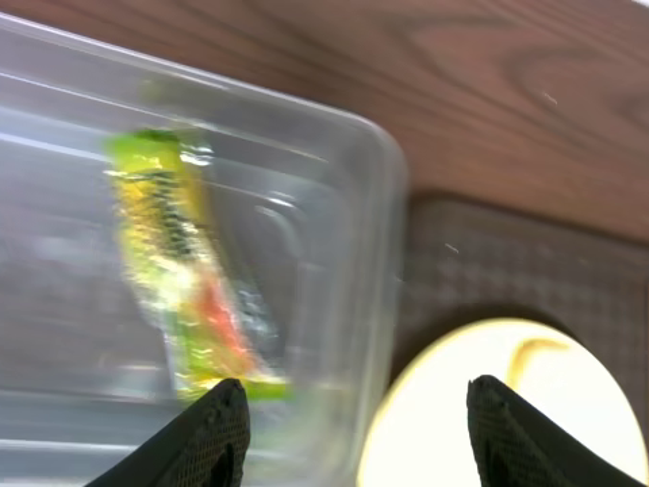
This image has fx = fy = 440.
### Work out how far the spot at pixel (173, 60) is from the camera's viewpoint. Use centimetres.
~24.9 centimetres

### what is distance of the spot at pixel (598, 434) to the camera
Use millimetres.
~264 millimetres

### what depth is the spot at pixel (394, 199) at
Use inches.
~10.5 inches

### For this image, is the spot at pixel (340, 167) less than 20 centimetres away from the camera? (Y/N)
N

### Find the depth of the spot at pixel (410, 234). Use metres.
~0.265 metres

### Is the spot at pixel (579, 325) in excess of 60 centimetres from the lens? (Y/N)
N

